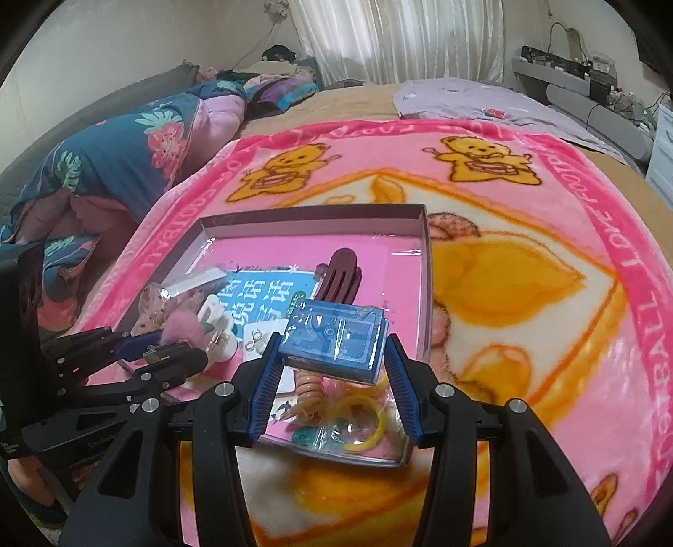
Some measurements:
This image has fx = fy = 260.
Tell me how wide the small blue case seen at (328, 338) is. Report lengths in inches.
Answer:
approx. 1.6 in
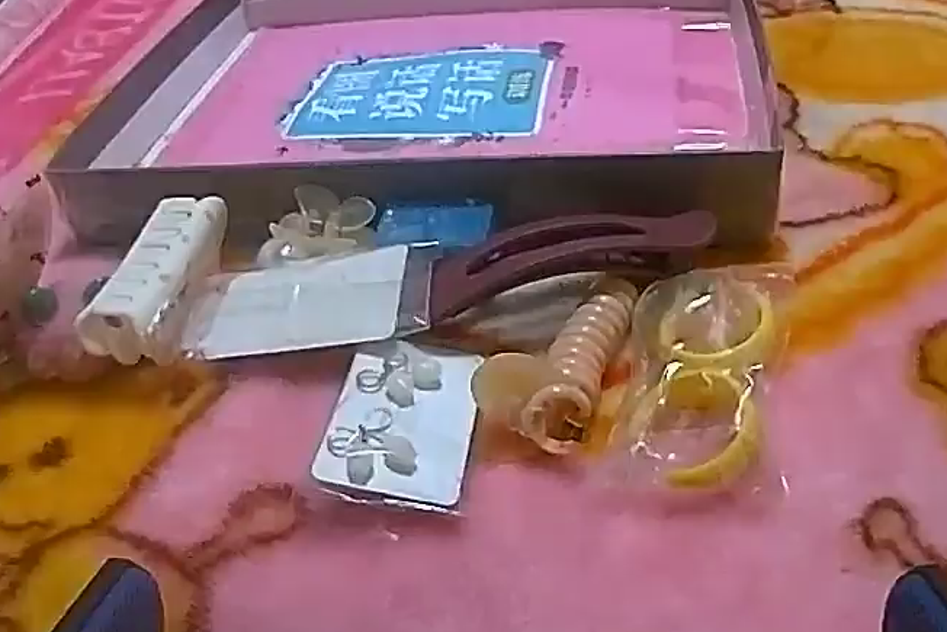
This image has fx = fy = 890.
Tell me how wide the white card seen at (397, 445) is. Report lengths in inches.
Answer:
approx. 1.6 in
